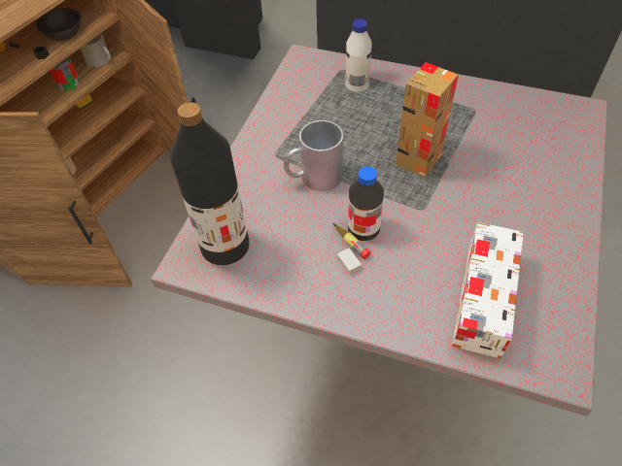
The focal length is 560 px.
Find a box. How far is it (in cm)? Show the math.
Position in the image: (489, 291)
Edge pixels: (479, 352), (502, 227)
Apparent size = √((502 - 479)² + (352 - 227)²) = 127 px
Physical size ≈ 20.8 cm
Depth = focal length · physical size / apparent size = 560 · 20.8 / 127 = 91.7 cm
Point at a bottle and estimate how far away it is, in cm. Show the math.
Position in the image: (358, 57)
Edge pixels: (359, 19), (359, 91)
Apparent size = 91 - 19 = 72 px
Physical size ≈ 15.6 cm
Depth = focal length · physical size / apparent size = 560 · 15.6 / 72 = 121.3 cm
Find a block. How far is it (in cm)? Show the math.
Position in the image: (349, 261)
Edge pixels: (342, 251), (356, 271)
Apparent size = √((356 - 342)² + (271 - 251)²) = 24 px
Physical size ≈ 4.3 cm
Depth = focal length · physical size / apparent size = 560 · 4.3 / 24 = 100.3 cm
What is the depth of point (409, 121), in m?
0.997
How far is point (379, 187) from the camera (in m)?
0.915
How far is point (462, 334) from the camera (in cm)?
82.9
